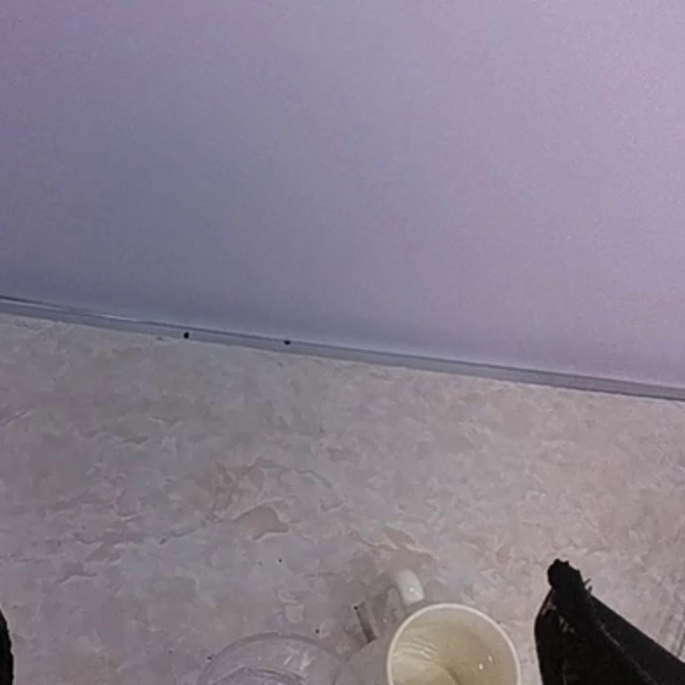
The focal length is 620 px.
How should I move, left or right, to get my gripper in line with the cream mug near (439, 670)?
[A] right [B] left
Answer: A
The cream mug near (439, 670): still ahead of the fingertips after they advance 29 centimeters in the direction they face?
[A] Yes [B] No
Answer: B
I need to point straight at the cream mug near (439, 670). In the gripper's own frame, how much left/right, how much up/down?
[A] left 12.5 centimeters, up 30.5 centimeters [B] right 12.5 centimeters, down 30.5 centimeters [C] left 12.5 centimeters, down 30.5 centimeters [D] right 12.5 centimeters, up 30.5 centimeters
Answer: B
